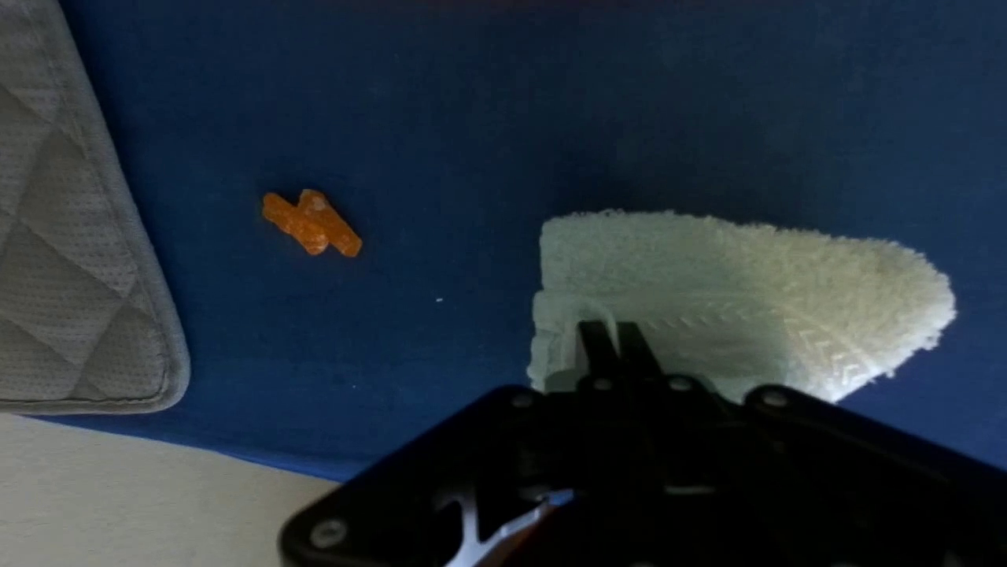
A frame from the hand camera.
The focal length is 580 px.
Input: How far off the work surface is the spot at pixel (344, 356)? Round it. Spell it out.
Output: zero centimetres
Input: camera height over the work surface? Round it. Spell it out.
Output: twenty-one centimetres
